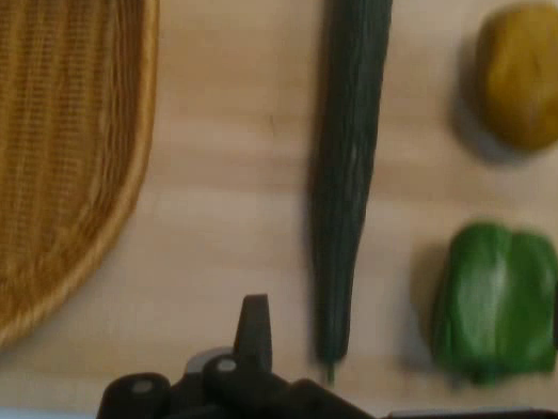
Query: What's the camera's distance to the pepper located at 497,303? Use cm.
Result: Somewhere near 35.8 cm.
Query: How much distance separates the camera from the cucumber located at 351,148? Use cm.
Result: 39.4 cm from the camera.
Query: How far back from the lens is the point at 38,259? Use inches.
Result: Its depth is about 16.0 in.
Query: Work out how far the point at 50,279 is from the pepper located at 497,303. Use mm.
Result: It comes to 256 mm.
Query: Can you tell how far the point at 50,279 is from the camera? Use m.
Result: 0.384 m or so.
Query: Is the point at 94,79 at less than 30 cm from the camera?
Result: no
